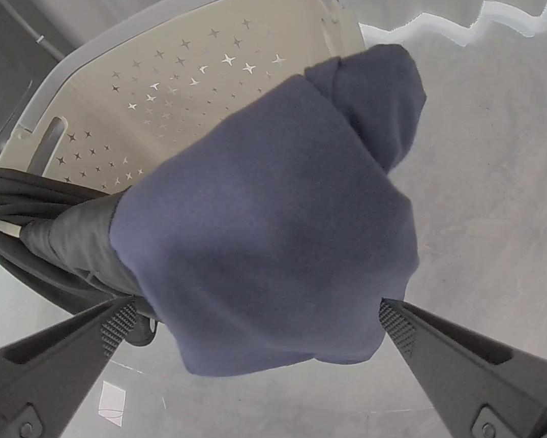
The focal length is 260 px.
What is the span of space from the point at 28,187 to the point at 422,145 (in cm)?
61.6

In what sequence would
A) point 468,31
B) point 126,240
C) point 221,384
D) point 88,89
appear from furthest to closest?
point 468,31
point 221,384
point 88,89
point 126,240

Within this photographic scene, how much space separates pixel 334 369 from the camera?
37.5 cm

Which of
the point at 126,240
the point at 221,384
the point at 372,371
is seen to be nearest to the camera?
the point at 126,240

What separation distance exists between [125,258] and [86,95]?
0.35m

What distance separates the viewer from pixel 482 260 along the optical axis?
358 mm

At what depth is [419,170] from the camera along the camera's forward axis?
438mm

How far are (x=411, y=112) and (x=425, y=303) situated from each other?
0.38m

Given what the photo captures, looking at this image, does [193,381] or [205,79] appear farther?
[193,381]

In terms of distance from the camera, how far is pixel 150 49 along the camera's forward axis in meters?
0.26

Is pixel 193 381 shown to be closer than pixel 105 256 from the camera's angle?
No

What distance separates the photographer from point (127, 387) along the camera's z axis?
45.1cm

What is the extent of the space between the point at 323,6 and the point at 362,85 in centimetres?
15.1

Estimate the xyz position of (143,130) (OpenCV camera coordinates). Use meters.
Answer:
(-0.225, -0.148, 0.404)

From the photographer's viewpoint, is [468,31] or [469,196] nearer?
[469,196]

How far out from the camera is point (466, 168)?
411mm

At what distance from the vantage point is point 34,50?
372 millimetres

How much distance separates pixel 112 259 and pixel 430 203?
0.46 meters

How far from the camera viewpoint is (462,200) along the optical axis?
39.7cm

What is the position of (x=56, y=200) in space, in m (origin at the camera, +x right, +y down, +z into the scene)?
(-0.259, -0.012, 0.255)

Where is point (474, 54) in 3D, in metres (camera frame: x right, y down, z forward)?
(0.504, -0.370, 0.473)

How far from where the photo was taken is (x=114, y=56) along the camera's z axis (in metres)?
0.27

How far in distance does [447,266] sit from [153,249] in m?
0.42
